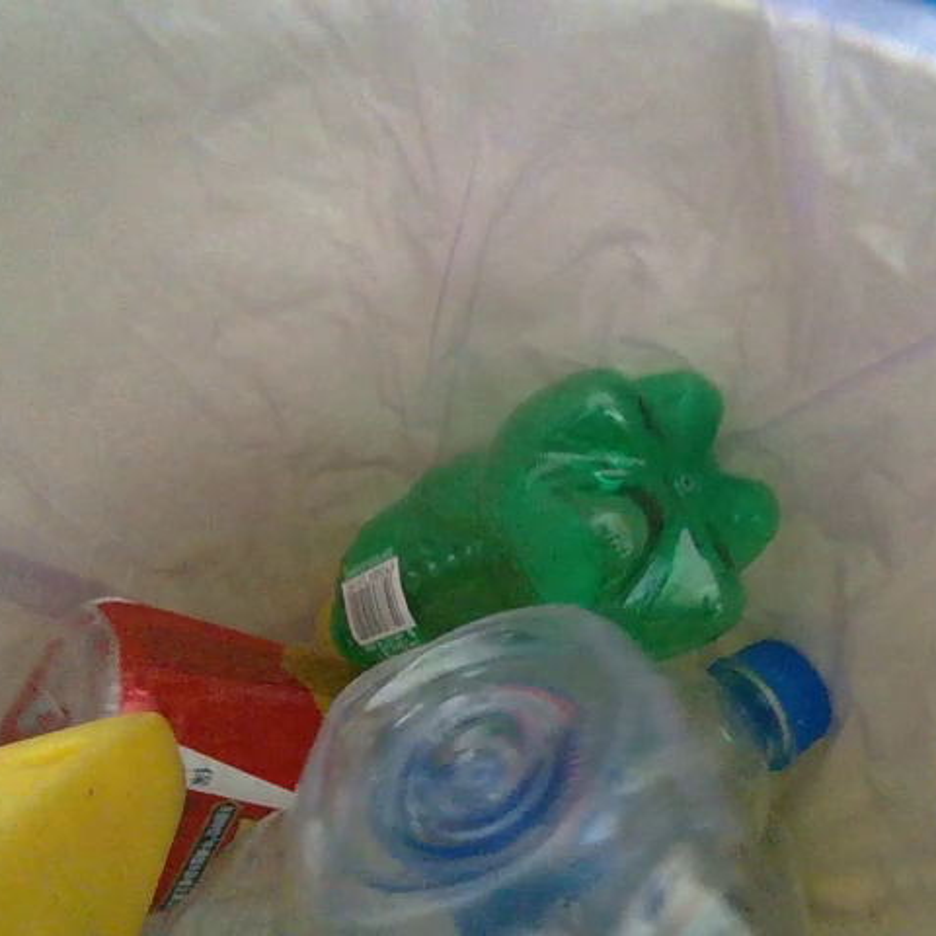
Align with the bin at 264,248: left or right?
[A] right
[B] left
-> B
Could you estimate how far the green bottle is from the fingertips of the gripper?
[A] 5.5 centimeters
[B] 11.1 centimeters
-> A
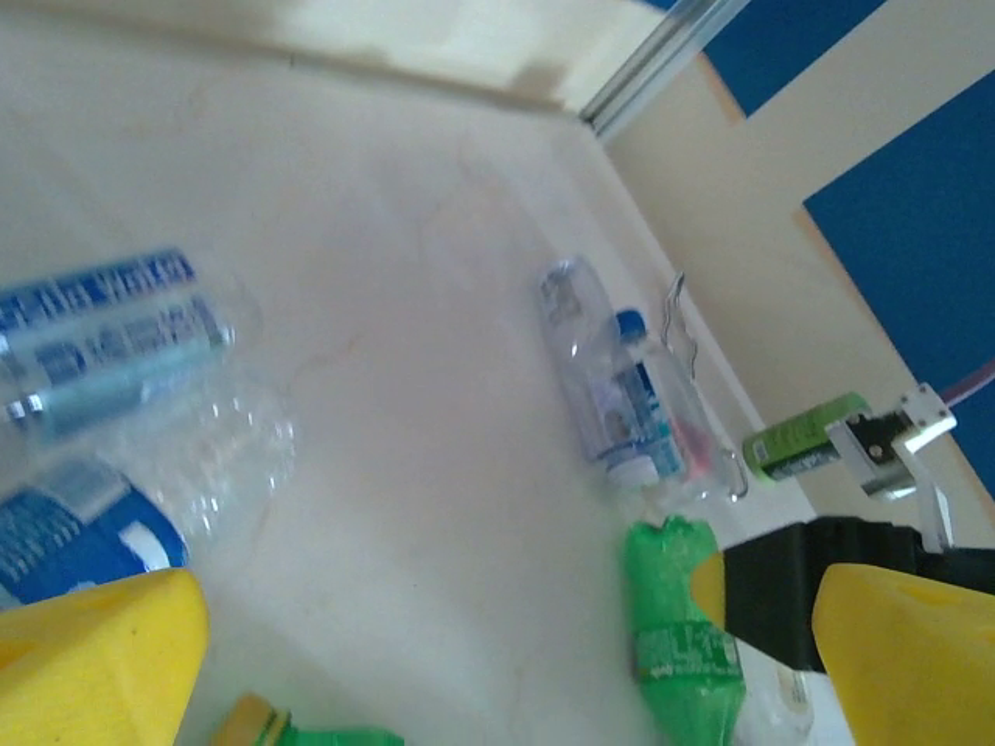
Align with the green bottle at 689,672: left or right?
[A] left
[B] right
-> B
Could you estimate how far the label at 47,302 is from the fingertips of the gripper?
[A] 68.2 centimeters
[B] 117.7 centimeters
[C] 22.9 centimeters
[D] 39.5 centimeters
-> C
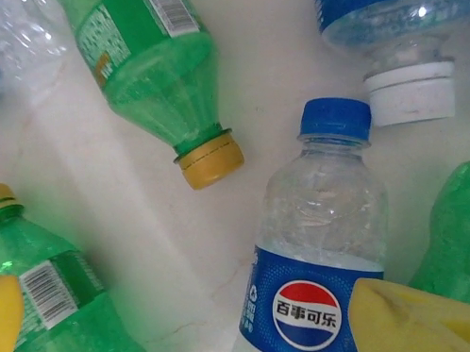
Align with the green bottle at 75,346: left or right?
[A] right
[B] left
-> B
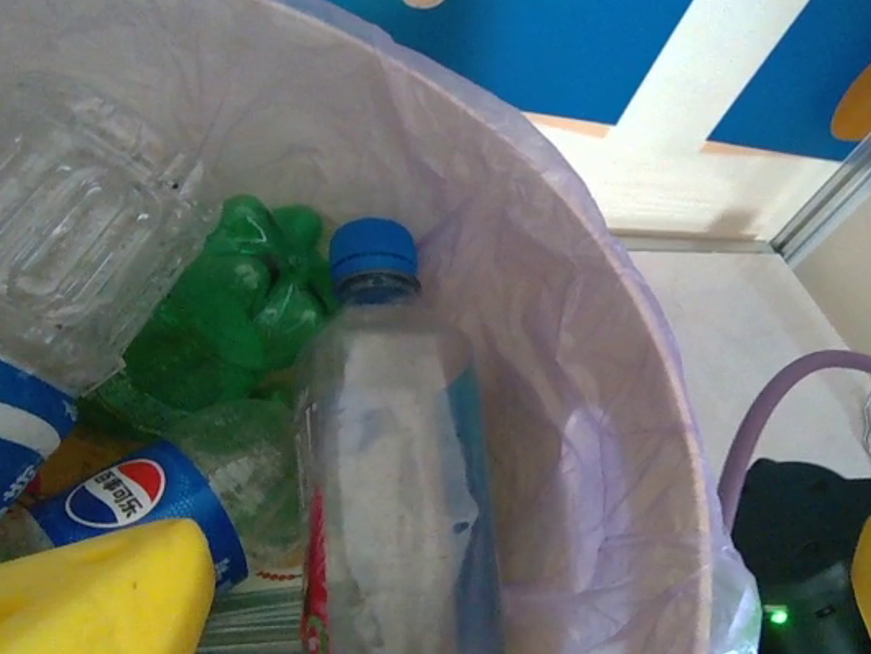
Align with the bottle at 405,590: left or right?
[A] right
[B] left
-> B
